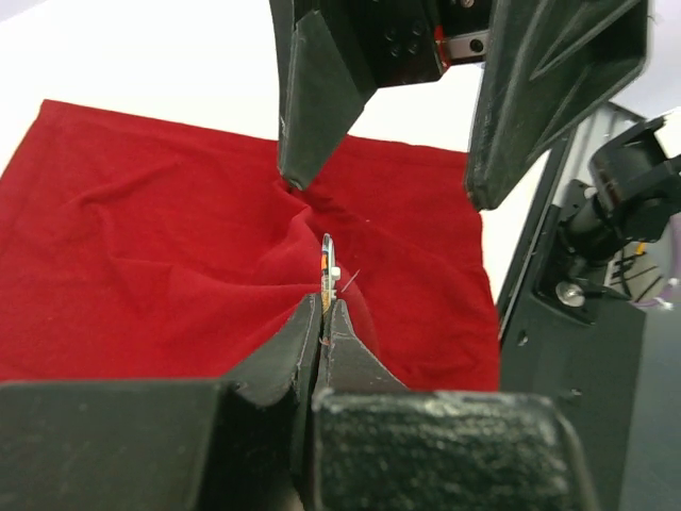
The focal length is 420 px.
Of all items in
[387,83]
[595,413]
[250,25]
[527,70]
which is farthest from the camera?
[250,25]

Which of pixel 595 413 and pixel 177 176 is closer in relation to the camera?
pixel 595 413

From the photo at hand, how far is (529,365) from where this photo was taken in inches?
15.77

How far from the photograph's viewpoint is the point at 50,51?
51.8 centimetres

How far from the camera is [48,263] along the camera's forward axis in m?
0.37

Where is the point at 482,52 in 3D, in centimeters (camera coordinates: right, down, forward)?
(6.3, -9.1, 18.2)

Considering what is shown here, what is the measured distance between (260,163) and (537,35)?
1.259 ft

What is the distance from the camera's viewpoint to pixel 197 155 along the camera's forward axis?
0.46 m

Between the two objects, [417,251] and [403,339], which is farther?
[417,251]

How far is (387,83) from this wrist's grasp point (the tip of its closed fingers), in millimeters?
128

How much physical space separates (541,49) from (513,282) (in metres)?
0.36

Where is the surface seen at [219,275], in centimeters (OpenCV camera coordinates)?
(-11.2, 1.4, 39.4)

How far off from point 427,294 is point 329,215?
131 millimetres

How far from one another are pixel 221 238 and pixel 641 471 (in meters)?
0.44

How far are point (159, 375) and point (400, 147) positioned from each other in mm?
373

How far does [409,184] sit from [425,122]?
4.76 inches

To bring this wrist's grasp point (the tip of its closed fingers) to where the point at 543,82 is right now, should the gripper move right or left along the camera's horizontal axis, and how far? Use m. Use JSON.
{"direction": "right", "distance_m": 0.069}

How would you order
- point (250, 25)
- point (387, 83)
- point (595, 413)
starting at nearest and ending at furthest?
point (387, 83) → point (595, 413) → point (250, 25)

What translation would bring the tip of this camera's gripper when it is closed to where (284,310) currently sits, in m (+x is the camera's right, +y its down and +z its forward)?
(-0.044, 0.029, 0.234)

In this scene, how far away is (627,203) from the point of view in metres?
0.37

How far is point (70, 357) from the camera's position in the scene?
1.102 ft

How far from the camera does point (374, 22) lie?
0.625ft

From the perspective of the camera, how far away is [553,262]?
46.0 centimetres

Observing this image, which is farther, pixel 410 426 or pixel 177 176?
pixel 177 176

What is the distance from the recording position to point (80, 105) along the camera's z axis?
1.564ft

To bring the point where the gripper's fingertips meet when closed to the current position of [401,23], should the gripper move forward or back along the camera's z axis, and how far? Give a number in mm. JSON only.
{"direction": "forward", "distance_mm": 36}

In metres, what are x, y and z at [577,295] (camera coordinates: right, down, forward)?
(0.255, 0.037, 0.442)
